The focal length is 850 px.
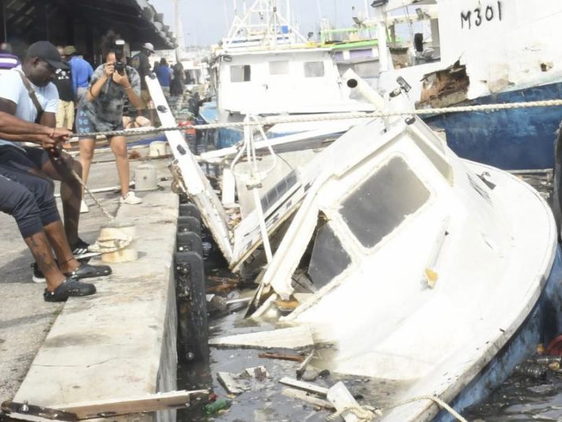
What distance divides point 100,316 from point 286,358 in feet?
6.32

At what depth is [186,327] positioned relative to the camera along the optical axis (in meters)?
6.32

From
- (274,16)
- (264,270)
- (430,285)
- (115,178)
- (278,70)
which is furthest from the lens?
(274,16)

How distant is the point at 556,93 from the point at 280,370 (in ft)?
26.4

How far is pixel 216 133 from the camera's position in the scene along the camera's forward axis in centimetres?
1617

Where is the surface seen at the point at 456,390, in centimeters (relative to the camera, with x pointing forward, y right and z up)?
(501, 103, -105)

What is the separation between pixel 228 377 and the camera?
6.02 meters

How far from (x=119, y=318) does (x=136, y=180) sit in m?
5.49

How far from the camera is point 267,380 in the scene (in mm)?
5929

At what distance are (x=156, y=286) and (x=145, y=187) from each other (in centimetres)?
470

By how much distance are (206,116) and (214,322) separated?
58.0 feet

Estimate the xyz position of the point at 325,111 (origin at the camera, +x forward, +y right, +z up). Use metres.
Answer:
(13.30, 0.69, 1.55)

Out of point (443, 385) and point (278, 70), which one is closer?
point (443, 385)

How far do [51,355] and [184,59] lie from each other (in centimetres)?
7157

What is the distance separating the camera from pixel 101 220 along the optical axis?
8.30 metres

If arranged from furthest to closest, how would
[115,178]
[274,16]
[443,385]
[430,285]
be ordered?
[274,16] → [115,178] → [430,285] → [443,385]

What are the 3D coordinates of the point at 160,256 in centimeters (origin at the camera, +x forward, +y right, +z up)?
(622, -88, -33)

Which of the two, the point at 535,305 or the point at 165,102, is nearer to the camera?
the point at 535,305

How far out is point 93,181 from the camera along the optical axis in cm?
1148

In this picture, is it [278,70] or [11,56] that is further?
[278,70]

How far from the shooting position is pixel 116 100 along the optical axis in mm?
8945

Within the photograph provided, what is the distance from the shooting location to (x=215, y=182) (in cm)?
1265

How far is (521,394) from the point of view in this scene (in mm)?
5887
